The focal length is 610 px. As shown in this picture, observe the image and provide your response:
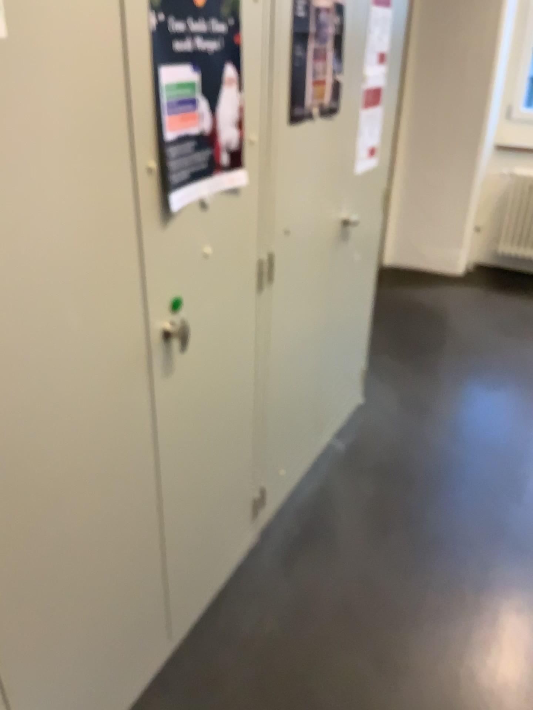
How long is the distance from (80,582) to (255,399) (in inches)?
29.1

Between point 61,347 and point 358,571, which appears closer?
point 61,347

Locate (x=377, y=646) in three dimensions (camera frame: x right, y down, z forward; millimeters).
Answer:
(311, 829, 1683)

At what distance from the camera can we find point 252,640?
5.54 feet

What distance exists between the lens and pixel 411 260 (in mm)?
4496

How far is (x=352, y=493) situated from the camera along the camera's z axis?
2.24 meters

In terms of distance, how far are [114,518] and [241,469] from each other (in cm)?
61

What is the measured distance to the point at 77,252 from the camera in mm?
979

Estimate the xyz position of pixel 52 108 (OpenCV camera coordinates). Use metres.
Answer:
(-0.31, -0.34, 0.87)

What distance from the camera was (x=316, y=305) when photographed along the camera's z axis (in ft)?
6.59

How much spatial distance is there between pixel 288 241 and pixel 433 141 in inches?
112

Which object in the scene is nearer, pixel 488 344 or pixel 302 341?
pixel 302 341

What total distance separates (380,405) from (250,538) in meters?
1.06

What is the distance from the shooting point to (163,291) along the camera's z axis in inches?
47.4

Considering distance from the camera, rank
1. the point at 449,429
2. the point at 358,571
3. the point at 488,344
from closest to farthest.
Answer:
1. the point at 358,571
2. the point at 449,429
3. the point at 488,344

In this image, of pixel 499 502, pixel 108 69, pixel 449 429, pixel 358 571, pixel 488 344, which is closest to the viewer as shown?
pixel 108 69

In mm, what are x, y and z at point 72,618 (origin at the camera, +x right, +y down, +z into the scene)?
(-383, 538, 1203)

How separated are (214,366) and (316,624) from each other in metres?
0.84

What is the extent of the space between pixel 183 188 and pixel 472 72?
11.0 feet

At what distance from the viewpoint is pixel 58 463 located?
1.06m

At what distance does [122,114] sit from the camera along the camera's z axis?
3.29ft

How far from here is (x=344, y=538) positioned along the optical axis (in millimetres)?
2047

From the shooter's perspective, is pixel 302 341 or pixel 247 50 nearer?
pixel 247 50
